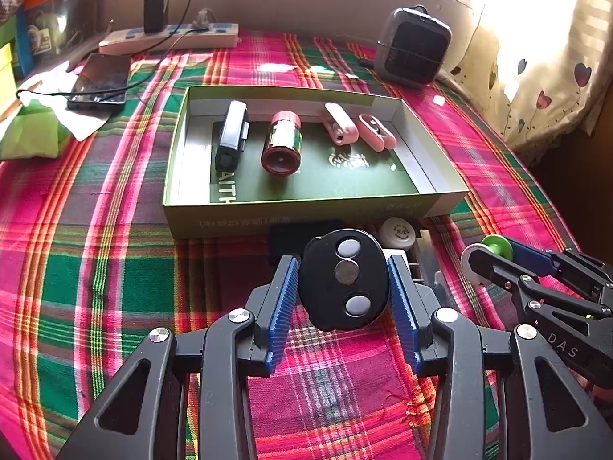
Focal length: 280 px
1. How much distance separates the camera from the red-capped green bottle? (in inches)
7.9
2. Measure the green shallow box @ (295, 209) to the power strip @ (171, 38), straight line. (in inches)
15.2
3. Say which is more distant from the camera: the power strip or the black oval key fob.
power strip
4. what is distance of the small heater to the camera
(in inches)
15.7
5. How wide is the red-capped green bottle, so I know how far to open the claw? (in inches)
1.1
